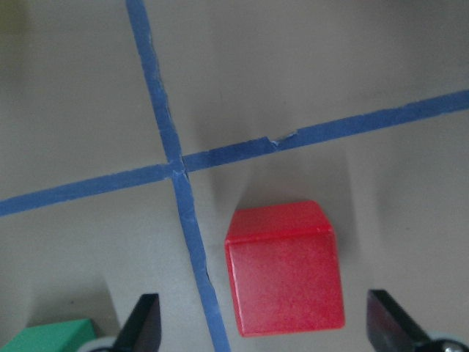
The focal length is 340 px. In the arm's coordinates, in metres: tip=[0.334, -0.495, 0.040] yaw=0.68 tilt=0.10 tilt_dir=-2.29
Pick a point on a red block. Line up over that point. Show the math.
Red block: at (281, 249)
Where the gripper would land: (261, 301)
Gap right in the picture ≈ 0.009 m
Gap up in the picture ≈ 0.027 m
Picture right, in the arm's axes = (cos(yaw), sin(yaw)) = (cos(0.68), sin(0.68)) = (0.778, 0.629)
Picture up, in the arm's axes = (-sin(yaw), cos(yaw)) = (-0.629, 0.778)
Move = gap right × picture right + gap up × picture up = 0.009 × (0.778, 0.629) + 0.027 × (-0.629, 0.778) = (-0.010, 0.027) m
Goal = tip + move = (0.334, -0.495) + (-0.010, 0.027) = (0.324, -0.468) m
Length of the move = √((-0.010)² + 0.027²) = 0.029 m
Already lined up (within 0.02 m)? 0.029 ≥ 0.02, so no
